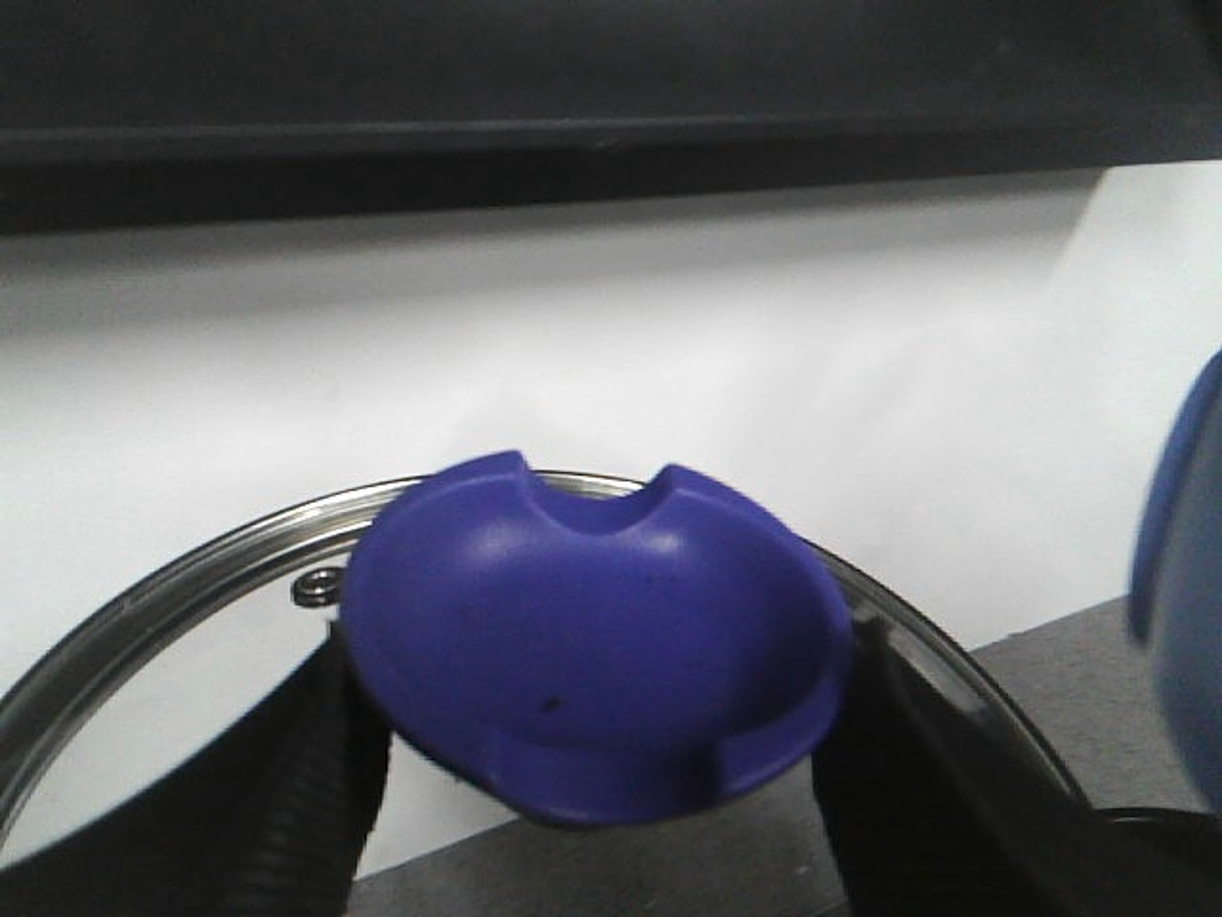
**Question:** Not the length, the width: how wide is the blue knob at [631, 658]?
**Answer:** 5.5 centimeters

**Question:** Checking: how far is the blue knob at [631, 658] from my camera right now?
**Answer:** 11.8 centimeters

